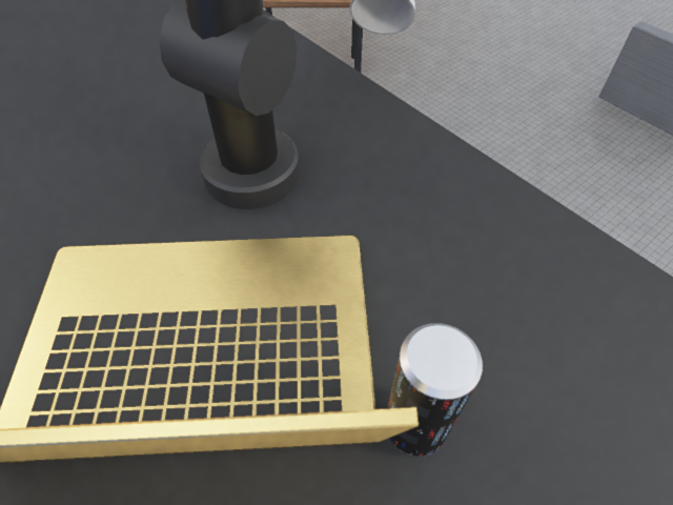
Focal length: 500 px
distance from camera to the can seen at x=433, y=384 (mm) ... 308
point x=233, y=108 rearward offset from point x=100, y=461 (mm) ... 84
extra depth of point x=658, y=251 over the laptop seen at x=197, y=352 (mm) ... 1195
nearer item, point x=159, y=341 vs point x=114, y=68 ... point x=159, y=341
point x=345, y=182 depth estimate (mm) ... 604
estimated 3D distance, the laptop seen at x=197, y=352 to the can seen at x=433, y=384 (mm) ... 237
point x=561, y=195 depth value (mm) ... 1805
